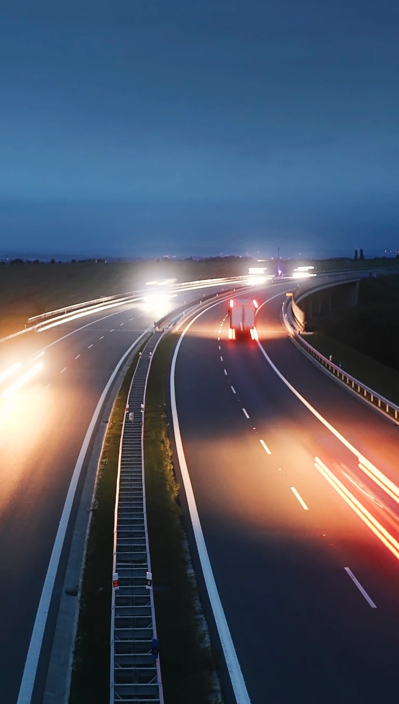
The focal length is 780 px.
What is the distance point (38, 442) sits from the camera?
97.9ft

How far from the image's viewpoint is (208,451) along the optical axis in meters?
29.3

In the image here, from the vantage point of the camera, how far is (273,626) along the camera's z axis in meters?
15.6

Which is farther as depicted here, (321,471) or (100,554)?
(321,471)

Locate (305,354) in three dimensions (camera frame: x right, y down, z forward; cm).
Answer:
(768, 20, 5664)

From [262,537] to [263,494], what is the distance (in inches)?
145

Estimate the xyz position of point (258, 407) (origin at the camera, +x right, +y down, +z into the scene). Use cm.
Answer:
(287, 267, 3788)

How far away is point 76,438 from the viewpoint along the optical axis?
30.6 meters

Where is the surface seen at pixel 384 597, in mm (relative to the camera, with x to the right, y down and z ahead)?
(3942, 5235, 16889)

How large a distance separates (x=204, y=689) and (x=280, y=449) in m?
16.5

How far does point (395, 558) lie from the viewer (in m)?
19.0

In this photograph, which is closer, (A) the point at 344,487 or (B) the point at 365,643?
(B) the point at 365,643

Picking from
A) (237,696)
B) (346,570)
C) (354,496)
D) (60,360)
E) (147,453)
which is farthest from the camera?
(60,360)

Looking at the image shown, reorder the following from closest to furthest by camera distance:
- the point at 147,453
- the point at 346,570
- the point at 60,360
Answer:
the point at 346,570
the point at 147,453
the point at 60,360

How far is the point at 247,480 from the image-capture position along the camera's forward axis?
25604 mm

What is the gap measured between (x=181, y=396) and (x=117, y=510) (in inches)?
771

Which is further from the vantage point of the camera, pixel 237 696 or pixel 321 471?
pixel 321 471

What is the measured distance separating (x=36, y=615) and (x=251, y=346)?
4595 centimetres

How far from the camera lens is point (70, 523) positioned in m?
21.3

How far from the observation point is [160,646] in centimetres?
1475

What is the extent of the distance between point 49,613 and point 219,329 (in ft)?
187

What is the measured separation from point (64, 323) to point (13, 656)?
208 feet

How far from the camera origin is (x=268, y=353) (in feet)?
188
